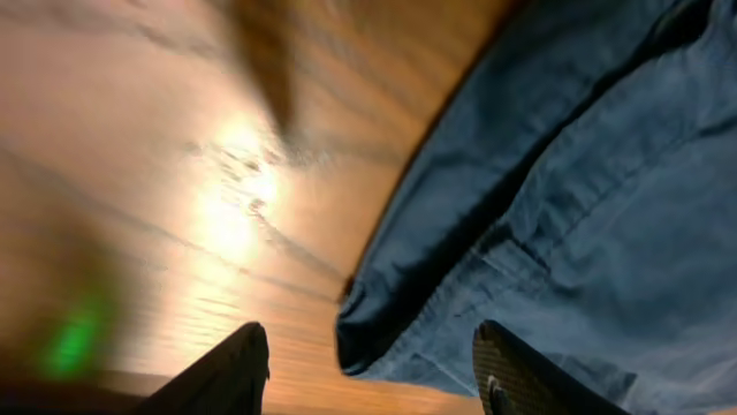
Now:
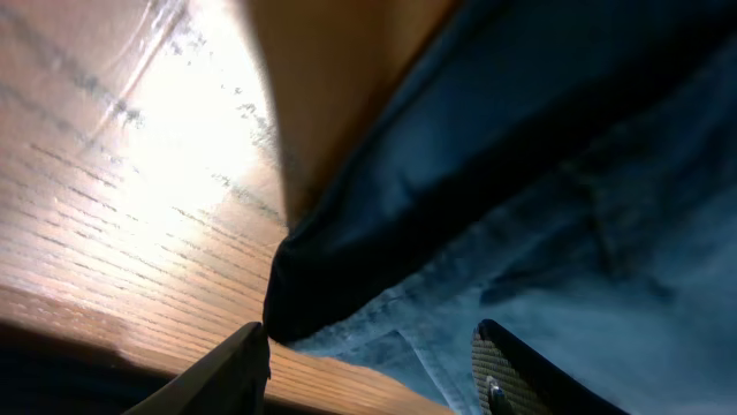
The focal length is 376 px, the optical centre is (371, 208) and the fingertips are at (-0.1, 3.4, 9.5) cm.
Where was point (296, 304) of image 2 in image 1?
[354, 350]
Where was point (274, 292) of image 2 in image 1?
[341, 347]
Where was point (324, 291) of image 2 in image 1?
[368, 338]
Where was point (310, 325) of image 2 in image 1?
[364, 363]
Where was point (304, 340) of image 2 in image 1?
[363, 373]
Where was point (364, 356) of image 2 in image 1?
[402, 375]
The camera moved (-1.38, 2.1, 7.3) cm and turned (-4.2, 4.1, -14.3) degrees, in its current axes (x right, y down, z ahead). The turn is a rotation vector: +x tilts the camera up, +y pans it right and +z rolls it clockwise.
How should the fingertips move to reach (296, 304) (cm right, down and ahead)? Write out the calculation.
Same point in image 1: (354, 350)
Lens distortion: small
Without the rotation = (354, 350) rotated by (4.2, -4.1, 14.3) degrees = (297, 309)
Disparity in y = 309 - 304 = 5 px, too small to triangulate
Depth by eye ≈ 10.8 cm
Right of the camera = (x - centre x) * depth / focal length = (296 - 371) * 10.8 / 376 = -2.2 cm
Down from the camera = (y - centre y) * depth / focal length = (304 - 208) * 10.8 / 376 = 2.8 cm
Offset = (right, down, depth) - fingertips = (-2.2, 2.8, 10.8) - (-0.1, 3.4, 9.5) = (-2.1, -0.6, 1.3) cm
Would closing now pinch that exact spot? maybe
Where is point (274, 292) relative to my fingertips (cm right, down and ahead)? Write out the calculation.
Same point in image 1: (341, 347)
Lens distortion: small, but there's too little parallax to triangulate reliably
Depth by eye ≈ 11.0 cm
Right of the camera = (x - centre x) * depth / focal length = (274 - 371) * 11.0 / 376 = -2.8 cm
Down from the camera = (y - centre y) * depth / focal length = (292 - 208) * 11.0 / 376 = 2.5 cm
Offset = (right, down, depth) - fingertips = (-2.8, 2.5, 11.0) - (-0.1, 3.4, 9.5) = (-2.7, -0.9, 1.5) cm
Would closing now pinch that exact spot? no
